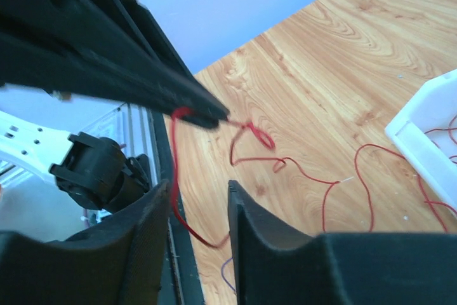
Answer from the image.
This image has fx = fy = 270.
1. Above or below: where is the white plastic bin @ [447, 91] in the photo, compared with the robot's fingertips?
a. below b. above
b
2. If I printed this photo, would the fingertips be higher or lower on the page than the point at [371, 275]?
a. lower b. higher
b
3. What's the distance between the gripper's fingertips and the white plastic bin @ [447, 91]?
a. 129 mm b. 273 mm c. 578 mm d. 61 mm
b
